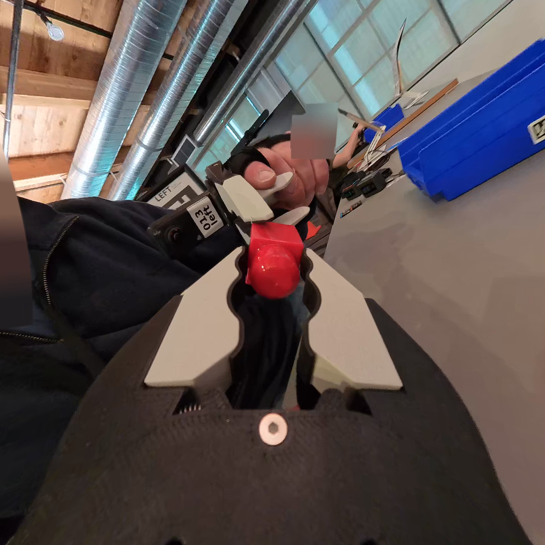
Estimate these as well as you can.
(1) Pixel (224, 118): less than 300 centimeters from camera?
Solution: No.
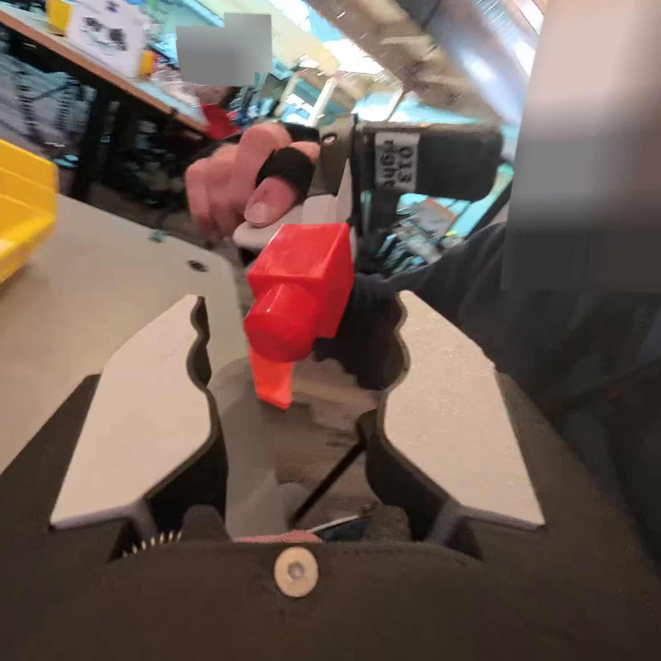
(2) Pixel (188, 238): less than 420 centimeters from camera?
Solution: Yes.
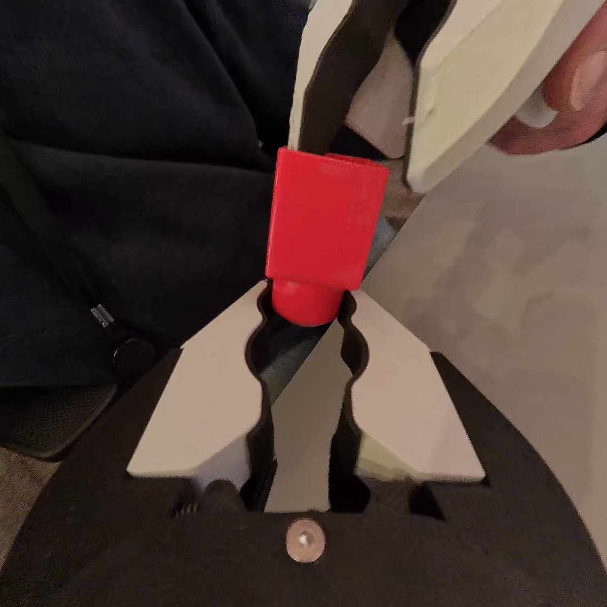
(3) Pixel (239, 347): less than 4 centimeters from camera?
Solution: No.
